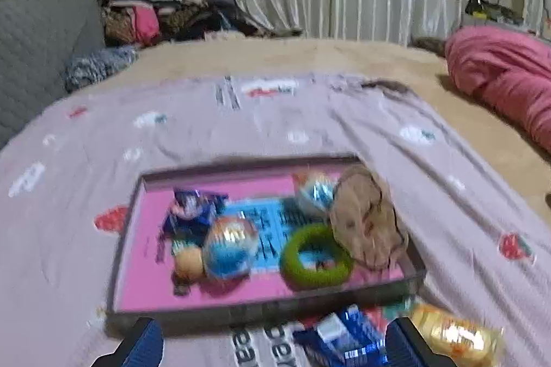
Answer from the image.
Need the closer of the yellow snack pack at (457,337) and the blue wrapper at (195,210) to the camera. yellow snack pack
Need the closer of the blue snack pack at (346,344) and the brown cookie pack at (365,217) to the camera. blue snack pack
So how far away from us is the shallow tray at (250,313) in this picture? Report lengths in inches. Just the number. 11.4
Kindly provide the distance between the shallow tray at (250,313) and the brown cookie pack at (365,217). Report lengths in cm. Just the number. 14.8
